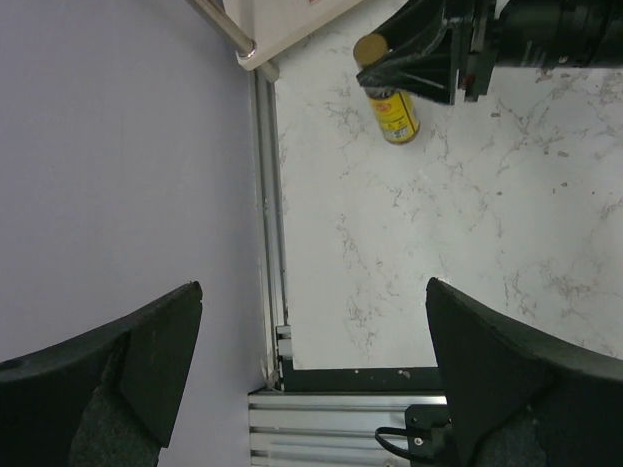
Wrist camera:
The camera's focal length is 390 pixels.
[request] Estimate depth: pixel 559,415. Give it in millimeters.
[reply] 66 mm
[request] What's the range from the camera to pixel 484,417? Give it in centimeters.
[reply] 10 cm
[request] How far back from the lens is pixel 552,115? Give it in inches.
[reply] 17 in
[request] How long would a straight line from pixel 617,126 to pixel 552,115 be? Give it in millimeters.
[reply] 61 mm
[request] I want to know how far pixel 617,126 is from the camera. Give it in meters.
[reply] 0.40 m
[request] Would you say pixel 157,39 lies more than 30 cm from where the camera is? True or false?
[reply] True
